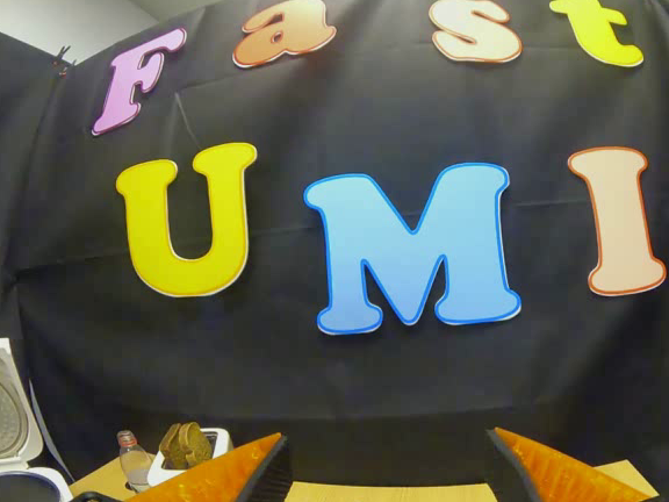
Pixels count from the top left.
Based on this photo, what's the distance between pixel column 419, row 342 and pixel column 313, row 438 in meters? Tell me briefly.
My estimate is 0.29m.
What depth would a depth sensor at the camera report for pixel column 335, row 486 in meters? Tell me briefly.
Roughly 0.58m.
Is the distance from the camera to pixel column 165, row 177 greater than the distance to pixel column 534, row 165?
yep
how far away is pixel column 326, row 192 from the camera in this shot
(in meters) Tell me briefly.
The depth is 0.63m.
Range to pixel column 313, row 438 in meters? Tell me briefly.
Pixel column 313, row 438 sits about 0.61m away.
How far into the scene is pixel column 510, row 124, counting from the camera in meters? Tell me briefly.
About 0.57m from the camera.
